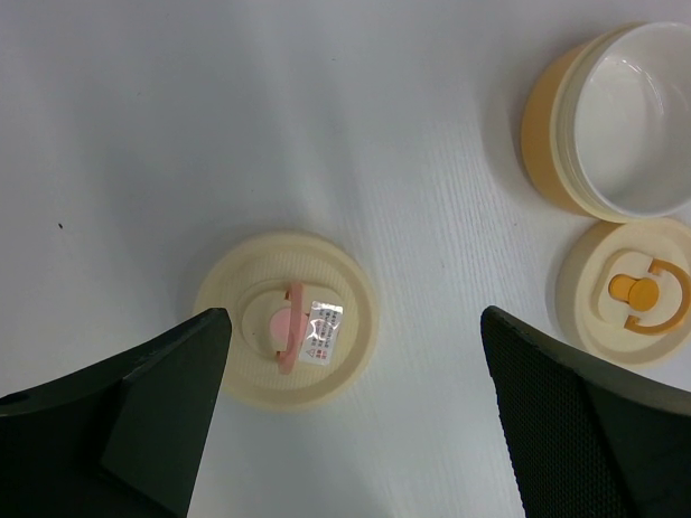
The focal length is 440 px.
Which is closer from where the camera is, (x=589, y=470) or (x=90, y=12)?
(x=589, y=470)

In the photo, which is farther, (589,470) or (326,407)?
(326,407)

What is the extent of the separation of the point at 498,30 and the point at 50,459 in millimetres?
307

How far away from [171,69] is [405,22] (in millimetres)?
141

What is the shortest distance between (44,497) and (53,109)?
0.786 ft

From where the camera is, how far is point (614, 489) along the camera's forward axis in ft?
0.234

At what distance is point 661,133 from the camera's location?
0.290m

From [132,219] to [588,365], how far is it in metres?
0.245

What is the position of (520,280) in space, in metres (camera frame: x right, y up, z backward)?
(0.123, -0.015, -0.307)

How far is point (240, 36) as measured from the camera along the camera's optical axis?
9.83 inches

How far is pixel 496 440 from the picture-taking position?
32.6 centimetres

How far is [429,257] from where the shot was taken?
29.2 cm

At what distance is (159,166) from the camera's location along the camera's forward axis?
253 millimetres

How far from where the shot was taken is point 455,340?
30.6 cm

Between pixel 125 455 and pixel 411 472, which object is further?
pixel 411 472

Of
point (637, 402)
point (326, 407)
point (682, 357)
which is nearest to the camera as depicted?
point (637, 402)

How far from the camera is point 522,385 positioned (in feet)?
0.364

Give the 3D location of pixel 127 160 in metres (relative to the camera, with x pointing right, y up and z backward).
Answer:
(-0.125, 0.056, -0.250)

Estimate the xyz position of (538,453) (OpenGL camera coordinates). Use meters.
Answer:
(0.046, -0.046, -0.102)

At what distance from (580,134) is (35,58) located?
0.325 meters

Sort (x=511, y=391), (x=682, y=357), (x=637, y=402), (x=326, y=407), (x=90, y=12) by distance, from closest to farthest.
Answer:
(x=637, y=402), (x=511, y=391), (x=90, y=12), (x=326, y=407), (x=682, y=357)

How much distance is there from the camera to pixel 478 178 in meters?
0.289

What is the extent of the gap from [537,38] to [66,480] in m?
0.322
